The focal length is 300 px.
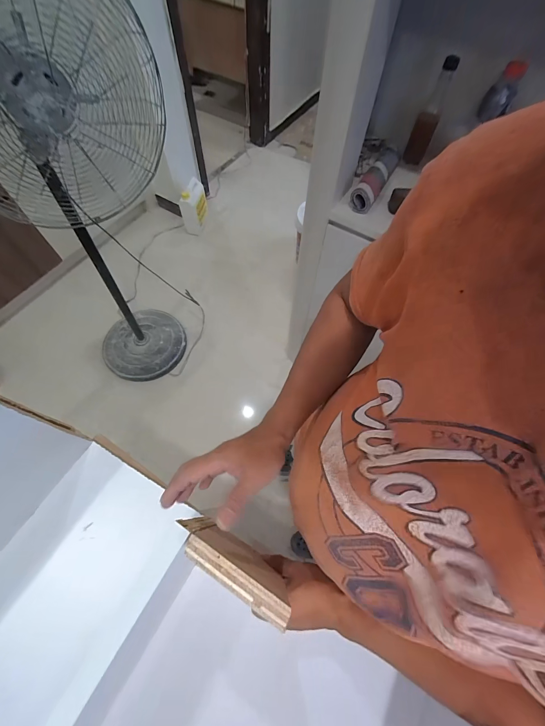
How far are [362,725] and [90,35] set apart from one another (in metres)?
1.342

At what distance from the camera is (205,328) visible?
1541mm

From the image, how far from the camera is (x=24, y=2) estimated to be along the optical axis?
1.942 ft

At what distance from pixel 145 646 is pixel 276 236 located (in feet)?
5.693

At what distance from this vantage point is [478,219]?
18.2 centimetres

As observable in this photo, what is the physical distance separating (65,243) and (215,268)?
833 millimetres

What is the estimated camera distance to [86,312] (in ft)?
5.530

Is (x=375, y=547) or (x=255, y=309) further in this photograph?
(x=255, y=309)

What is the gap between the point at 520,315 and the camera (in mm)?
166

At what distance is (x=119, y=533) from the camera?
480 mm

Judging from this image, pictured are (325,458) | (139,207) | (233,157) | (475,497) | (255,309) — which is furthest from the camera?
(233,157)

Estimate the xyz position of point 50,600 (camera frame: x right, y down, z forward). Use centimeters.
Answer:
(-33.4, 35.8, 44.6)

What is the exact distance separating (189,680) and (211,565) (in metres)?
0.296

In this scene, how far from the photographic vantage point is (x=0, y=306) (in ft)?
5.092

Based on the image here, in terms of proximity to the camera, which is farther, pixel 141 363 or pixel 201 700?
pixel 141 363

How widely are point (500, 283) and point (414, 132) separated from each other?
82.0cm

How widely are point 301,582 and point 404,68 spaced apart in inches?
40.38

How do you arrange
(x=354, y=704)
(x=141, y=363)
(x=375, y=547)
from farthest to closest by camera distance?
(x=141, y=363), (x=354, y=704), (x=375, y=547)

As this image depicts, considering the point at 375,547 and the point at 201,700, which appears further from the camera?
the point at 201,700

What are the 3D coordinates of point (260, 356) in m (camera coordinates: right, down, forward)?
(-0.061, -0.036, 1.554)

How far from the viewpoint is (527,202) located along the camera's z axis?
0.544 feet

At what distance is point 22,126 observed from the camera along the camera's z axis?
0.700 metres

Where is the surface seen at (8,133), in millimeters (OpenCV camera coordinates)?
(-638, -554, 713)
